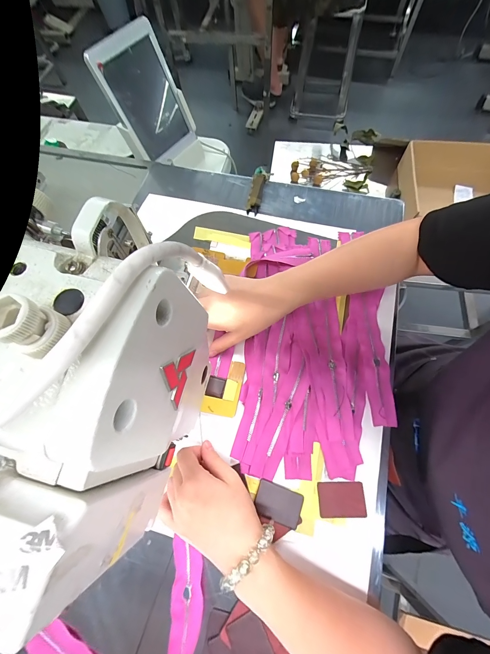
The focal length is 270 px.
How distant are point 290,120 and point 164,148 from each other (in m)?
1.591

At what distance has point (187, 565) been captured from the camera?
0.962 ft

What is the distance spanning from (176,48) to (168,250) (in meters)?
2.698

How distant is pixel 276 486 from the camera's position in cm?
31.6

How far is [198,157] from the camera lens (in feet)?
2.226

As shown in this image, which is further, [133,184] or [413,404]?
[133,184]

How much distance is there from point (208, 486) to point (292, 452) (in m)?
0.107

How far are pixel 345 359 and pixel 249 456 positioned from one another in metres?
0.172

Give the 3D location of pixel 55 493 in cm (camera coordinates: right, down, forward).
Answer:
(-7.7, 6.8, 11.1)

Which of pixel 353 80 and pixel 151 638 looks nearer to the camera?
pixel 151 638

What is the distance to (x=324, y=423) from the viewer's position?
0.333 m

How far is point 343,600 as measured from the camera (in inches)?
9.98

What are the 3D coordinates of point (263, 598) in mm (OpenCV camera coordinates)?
(16, 234, 236)

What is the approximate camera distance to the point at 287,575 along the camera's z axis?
241 millimetres

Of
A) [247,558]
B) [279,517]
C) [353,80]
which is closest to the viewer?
[247,558]

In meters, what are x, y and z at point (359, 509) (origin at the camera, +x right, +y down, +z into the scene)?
(0.128, 0.204, 0.305)

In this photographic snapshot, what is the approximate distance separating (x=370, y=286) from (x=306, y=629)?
1.140ft

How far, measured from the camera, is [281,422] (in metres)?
0.337

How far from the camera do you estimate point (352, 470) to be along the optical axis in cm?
32.0

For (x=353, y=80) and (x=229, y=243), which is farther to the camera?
(x=353, y=80)

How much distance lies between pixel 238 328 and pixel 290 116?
2.054 meters

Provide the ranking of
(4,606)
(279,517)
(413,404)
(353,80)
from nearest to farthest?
1. (4,606)
2. (279,517)
3. (413,404)
4. (353,80)

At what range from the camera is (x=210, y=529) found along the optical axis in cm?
25.2
